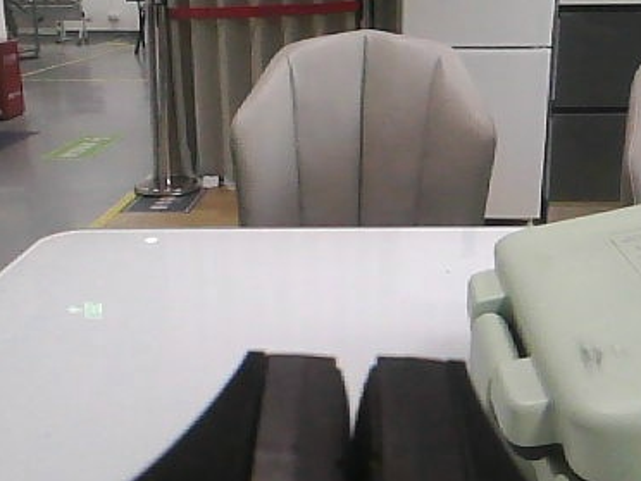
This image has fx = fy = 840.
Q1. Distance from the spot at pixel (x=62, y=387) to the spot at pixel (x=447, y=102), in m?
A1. approx. 1.079 m

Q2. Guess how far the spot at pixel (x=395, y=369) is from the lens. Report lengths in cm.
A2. approx. 10.7 cm

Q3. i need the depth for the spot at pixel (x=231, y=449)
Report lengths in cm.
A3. approx. 8.9 cm

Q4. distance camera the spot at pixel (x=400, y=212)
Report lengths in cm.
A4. approx. 165.0 cm

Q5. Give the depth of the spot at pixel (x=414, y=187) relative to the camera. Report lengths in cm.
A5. approx. 162.4 cm

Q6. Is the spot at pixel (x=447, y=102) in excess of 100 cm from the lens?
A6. yep

